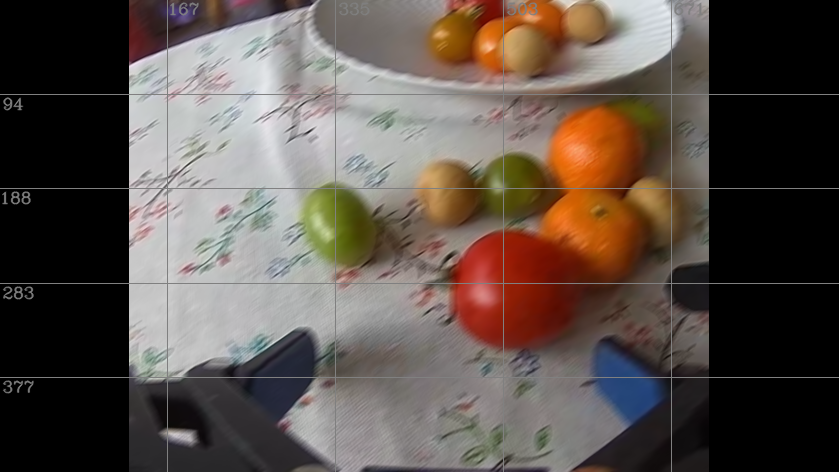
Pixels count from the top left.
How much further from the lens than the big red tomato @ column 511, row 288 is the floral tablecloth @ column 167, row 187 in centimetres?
9.0 cm
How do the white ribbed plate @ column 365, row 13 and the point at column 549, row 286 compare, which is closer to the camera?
the point at column 549, row 286
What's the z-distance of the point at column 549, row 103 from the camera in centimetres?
23.7 cm
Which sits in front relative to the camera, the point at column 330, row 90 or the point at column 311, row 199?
the point at column 311, row 199
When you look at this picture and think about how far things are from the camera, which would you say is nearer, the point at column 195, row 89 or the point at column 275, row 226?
the point at column 275, row 226
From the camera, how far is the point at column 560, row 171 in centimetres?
17.8 cm
